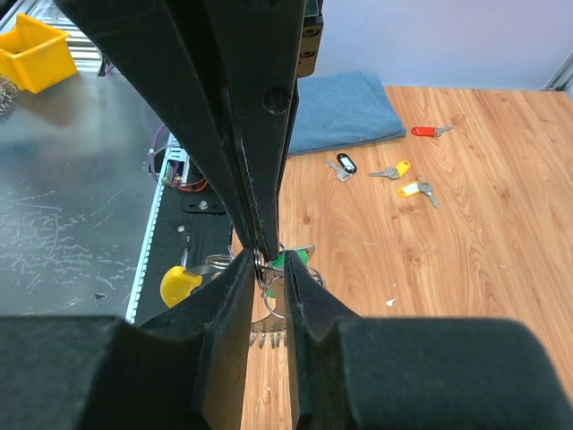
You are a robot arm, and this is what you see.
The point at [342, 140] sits sixty-three centimetres from the camera.
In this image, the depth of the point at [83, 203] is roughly fifty-five centimetres.
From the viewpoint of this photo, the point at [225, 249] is fifty-two centimetres away.
